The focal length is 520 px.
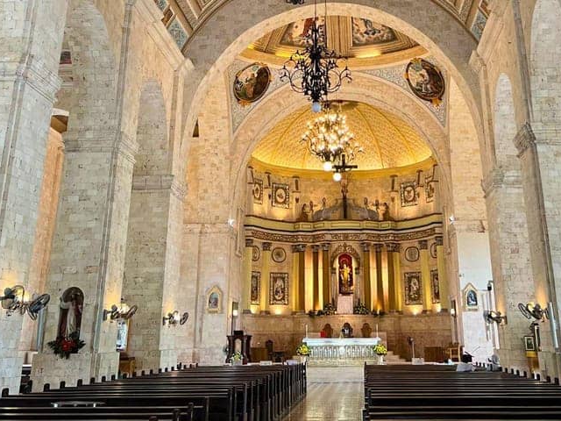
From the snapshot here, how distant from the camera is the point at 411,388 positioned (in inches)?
268

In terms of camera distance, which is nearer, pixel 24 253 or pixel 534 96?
pixel 24 253

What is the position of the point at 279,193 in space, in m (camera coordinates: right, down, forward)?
(-0.04, -0.88, 26.59)

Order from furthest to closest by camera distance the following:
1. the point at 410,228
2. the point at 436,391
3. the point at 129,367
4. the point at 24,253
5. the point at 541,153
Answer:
the point at 410,228, the point at 129,367, the point at 541,153, the point at 24,253, the point at 436,391

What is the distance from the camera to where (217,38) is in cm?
1503

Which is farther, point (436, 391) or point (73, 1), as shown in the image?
point (73, 1)

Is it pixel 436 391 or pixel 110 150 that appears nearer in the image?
pixel 436 391

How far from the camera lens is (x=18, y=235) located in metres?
7.24

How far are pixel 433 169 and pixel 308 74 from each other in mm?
14860

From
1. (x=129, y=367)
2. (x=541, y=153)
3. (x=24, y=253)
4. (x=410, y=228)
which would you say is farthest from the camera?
(x=410, y=228)

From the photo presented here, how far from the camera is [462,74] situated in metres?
13.9

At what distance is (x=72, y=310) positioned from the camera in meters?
9.69

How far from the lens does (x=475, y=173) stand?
721 inches

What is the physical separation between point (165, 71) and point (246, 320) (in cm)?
1357

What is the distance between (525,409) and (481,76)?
1030 centimetres

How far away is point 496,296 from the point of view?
40.5 ft

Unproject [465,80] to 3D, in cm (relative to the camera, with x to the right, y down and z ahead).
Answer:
(506, -357, 1382)

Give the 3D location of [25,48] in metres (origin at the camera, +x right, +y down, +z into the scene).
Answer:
(-3.50, -2.23, 7.40)

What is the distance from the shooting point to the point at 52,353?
31.1 feet

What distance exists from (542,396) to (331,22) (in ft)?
52.1

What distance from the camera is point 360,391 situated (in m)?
13.1

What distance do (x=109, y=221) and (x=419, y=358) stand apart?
1672cm

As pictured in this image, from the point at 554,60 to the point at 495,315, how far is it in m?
5.84
